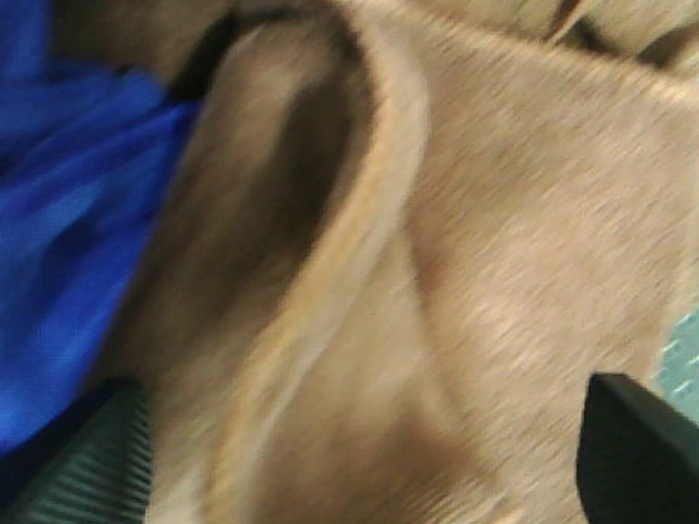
The estimated depth of the spot at 72,84 from the camera is fourteen centimetres.
The estimated depth of the spot at 37,387 from the camera is thirteen centimetres.
The estimated depth of the spot at 554,318 from the camera is twenty centimetres.
